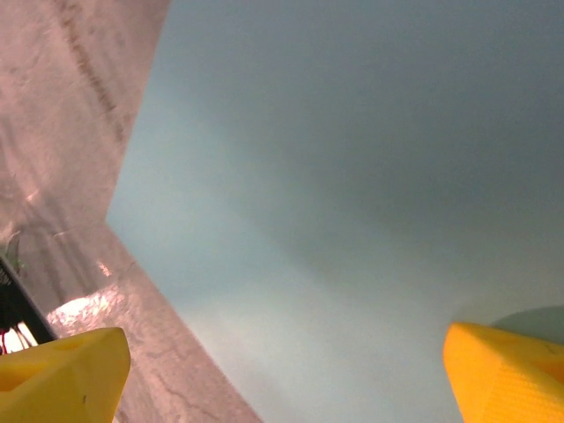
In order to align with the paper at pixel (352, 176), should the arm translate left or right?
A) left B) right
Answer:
B
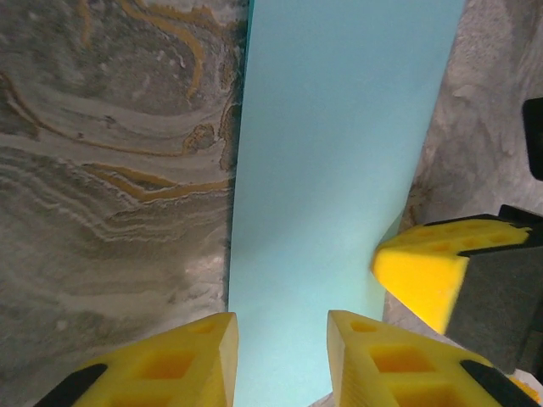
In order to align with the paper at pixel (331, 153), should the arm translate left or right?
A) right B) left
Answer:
A
